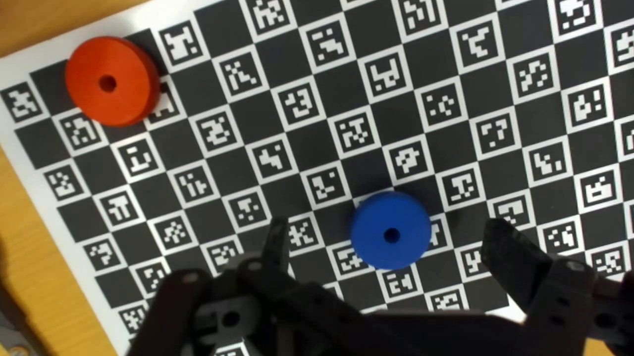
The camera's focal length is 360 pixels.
[request] Can you tell how far the scissors located at column 11, row 335 is from the camera? In metres, please.
[reply] 0.212 metres
[request] Can you tell how far the point at column 214, row 90 is from the camera? In metres, please.
[reply] 0.162 metres
[request] Can you tell how far the point at column 66, row 160 is from the camera? In metres, please.
[reply] 0.173 metres
[request] Can you tell how far the checkered board located at column 213, row 163 is from the camera? In metres, please.
[reply] 0.171 metres
[request] Can you tell how far the point at column 273, row 71 is from the camera? In metres, please.
[reply] 0.159 metres
[request] Can you tell how far the orange disc located at column 113, row 99 is from the camera? In metres, please.
[reply] 0.154 metres
[request] Estimate, in the real 3D scene, the distance from the point at column 354, row 333 to the checkered board located at column 213, row 163. In metres, please.
[reply] 0.116 metres
